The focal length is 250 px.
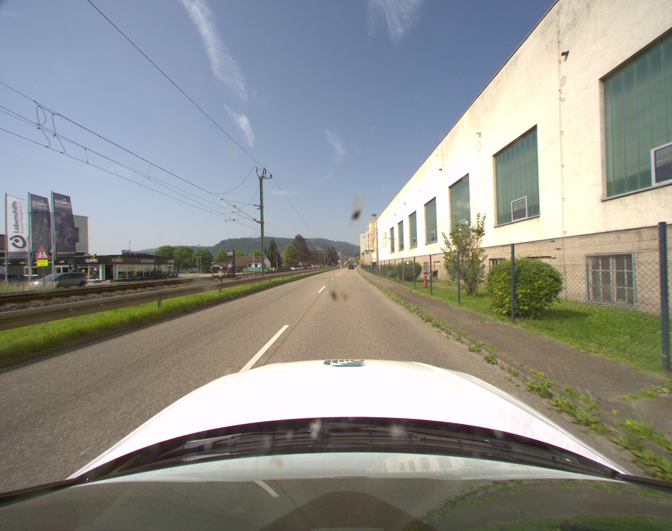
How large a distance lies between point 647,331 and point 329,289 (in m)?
12.8

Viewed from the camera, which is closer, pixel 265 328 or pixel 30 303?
pixel 265 328

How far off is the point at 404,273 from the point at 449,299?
9930mm

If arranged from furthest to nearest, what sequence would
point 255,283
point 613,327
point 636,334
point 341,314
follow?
point 255,283, point 341,314, point 613,327, point 636,334

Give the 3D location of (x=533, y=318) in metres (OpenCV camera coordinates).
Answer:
(4.56, 1.28, 5.95)

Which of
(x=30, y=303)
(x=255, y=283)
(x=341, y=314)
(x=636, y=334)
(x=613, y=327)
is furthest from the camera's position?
(x=255, y=283)

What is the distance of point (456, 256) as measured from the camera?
367 inches

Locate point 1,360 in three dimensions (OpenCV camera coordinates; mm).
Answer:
(-5187, 1458, 3840)

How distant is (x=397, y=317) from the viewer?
7.23 metres

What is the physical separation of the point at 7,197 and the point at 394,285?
119 ft

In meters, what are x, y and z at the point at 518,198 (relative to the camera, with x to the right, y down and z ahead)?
(8.72, -3.15, 12.35)

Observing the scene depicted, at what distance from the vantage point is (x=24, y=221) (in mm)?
24878

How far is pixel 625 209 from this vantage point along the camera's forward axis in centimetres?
764

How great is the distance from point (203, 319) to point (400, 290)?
9.79m

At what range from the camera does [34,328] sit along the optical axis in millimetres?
5503

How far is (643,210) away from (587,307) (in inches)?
120

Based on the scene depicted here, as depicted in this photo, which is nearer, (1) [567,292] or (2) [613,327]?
(2) [613,327]

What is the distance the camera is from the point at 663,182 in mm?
6819

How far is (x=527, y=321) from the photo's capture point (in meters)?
5.83

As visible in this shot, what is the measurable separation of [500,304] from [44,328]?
10.6m

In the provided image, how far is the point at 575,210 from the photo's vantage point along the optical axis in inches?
362

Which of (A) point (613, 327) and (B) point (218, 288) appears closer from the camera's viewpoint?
(A) point (613, 327)

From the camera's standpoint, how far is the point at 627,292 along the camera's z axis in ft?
25.2
